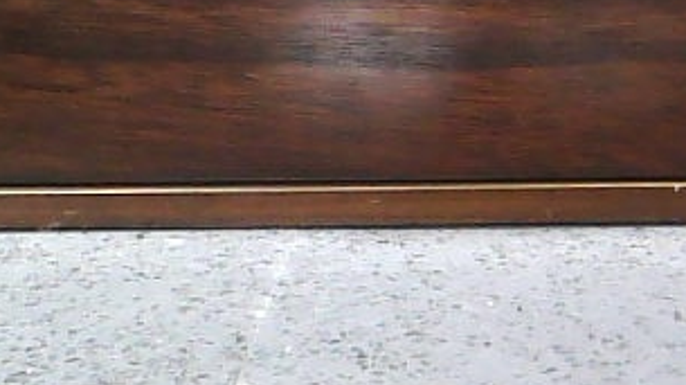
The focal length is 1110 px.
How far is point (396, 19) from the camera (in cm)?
32.5
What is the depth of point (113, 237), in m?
0.345
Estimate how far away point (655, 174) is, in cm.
34.1
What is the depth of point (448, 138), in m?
0.339
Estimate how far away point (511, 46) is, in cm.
32.8
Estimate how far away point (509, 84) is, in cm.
33.2
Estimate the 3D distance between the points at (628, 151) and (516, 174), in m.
0.035
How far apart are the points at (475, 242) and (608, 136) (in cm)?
5.3
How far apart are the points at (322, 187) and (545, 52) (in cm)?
8.0
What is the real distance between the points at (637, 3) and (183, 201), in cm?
15.1
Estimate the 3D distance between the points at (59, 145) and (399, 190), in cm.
10.4
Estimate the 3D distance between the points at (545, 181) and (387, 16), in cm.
6.9
